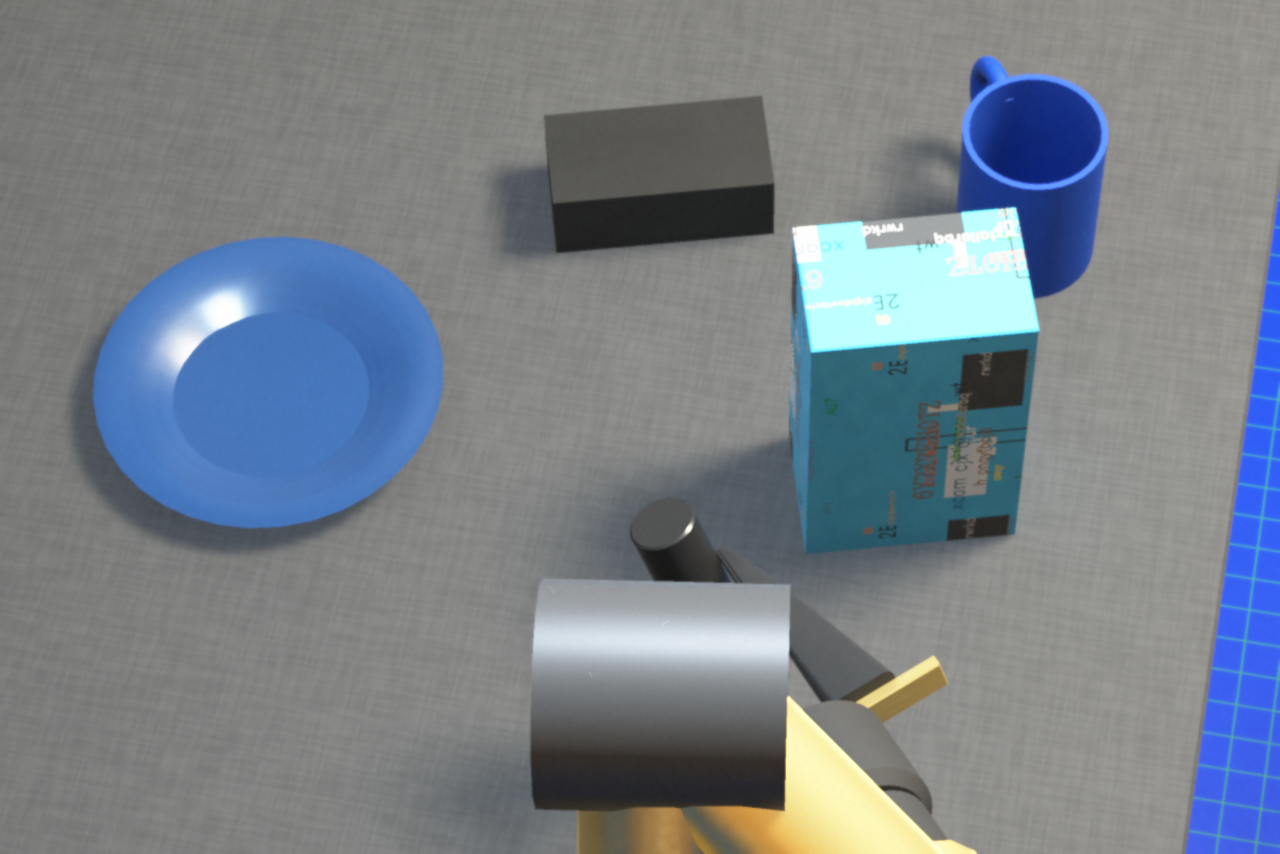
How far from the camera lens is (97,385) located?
178.1 cm

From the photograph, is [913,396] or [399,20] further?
[399,20]

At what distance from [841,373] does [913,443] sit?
70 millimetres

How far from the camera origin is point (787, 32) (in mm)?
1910

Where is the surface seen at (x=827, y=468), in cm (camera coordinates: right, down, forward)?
(8.4, 1.9, 168.0)

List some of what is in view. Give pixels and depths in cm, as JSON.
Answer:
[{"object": "mug", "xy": [1035, 150], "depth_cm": 182.4}, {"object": "box", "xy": [910, 379], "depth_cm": 162.6}]

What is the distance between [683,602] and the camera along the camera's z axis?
51.20 inches

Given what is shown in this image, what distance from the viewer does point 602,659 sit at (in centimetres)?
128.4

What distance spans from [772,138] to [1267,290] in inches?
31.62

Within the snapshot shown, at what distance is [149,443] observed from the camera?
1.77 m

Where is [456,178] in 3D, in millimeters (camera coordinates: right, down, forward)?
(-91, -123, 1864)

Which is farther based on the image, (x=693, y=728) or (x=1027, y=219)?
(x=1027, y=219)

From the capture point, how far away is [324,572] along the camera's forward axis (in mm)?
1741

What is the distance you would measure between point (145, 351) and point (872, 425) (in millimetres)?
370

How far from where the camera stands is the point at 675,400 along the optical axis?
1.79m

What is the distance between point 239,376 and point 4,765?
22.7cm

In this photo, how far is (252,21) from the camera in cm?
192.2

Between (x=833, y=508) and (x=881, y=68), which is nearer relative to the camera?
(x=833, y=508)
